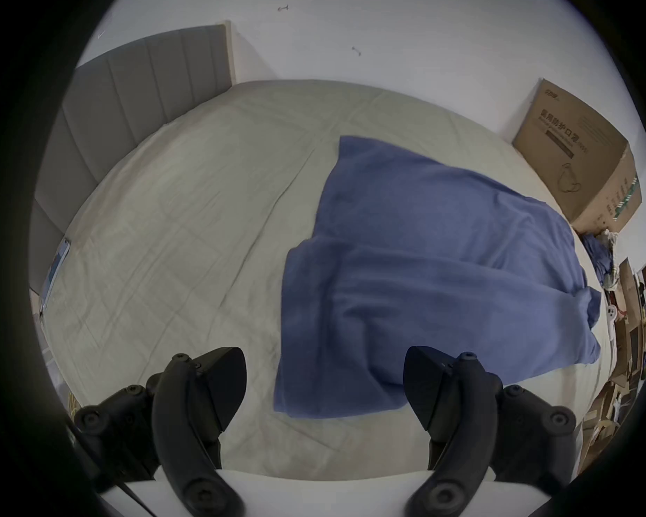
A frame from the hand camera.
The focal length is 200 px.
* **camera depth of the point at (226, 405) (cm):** 7.0
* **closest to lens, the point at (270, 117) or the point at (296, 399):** point at (296, 399)
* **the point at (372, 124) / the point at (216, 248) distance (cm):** 38.9
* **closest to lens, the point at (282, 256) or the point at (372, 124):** point at (282, 256)
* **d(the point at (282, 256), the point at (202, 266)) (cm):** 7.8
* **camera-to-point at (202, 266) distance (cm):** 16.5
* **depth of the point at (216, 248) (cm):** 17.6
